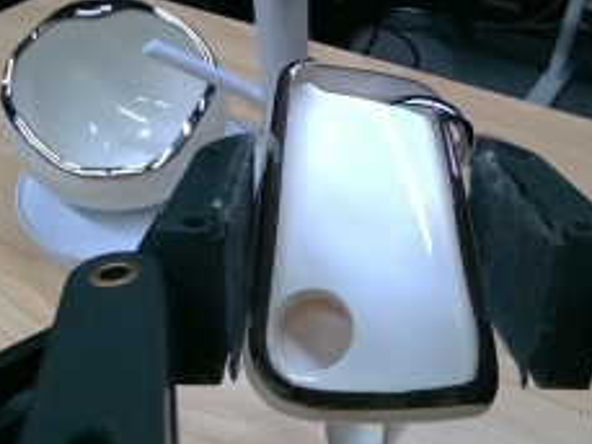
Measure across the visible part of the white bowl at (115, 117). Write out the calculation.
Actual span: about 12.7 cm
Edges: (41, 181), (179, 21)
Apparent span = sqrt((179 - 41)^2 + (181 - 21)^2) = 211 px
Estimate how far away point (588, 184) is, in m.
0.400
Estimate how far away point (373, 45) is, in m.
1.927
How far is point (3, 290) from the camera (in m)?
0.334
